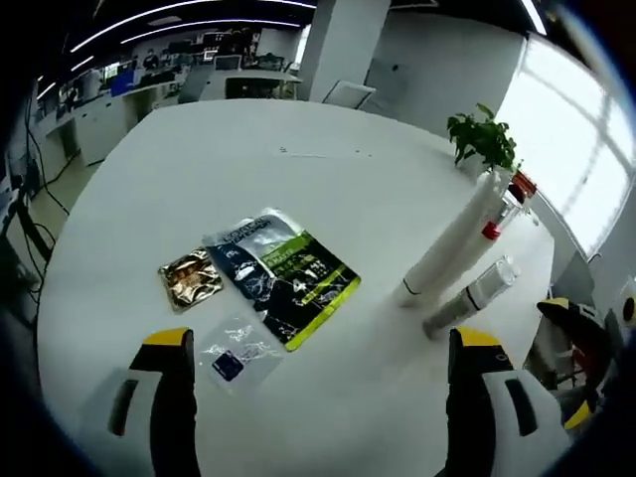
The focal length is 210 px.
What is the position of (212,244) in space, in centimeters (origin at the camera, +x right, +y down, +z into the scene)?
(-13.3, 0.9, 22.8)

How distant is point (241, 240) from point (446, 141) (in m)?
1.518

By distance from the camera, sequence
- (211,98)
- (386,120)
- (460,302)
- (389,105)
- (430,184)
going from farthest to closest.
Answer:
(389,105), (211,98), (386,120), (430,184), (460,302)

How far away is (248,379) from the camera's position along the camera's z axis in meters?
0.146

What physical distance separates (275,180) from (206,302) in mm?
234

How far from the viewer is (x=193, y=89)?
119.7cm

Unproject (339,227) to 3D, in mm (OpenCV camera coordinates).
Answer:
(24, -15, 302)

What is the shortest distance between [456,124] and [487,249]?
0.871m

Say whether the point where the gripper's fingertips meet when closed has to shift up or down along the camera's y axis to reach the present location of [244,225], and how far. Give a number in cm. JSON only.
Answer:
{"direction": "up", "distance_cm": 6.7}

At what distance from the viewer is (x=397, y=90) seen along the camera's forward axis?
244.1 cm

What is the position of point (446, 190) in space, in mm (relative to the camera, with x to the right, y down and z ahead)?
(358, -137, 520)

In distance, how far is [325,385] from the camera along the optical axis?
158mm

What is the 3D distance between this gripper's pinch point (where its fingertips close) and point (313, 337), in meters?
0.080

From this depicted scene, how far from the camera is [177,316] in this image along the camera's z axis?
162mm

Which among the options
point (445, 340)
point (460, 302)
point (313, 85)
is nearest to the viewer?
point (460, 302)

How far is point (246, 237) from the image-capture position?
24.6 centimetres

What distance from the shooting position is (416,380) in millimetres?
172

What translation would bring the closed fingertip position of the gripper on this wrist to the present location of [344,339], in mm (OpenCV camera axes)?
(24, 52, 69)

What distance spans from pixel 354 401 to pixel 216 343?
140 millimetres

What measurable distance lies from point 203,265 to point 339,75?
2.910 metres

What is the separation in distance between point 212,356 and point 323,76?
9.478 feet

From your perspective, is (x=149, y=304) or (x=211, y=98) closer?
(x=149, y=304)

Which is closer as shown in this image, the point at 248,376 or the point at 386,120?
the point at 248,376

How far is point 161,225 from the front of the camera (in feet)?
0.743

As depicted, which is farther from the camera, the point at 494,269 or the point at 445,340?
the point at 445,340

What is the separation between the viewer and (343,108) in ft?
2.969

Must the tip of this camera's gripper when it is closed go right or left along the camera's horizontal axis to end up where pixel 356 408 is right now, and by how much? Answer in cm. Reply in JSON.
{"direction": "right", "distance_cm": 3.4}
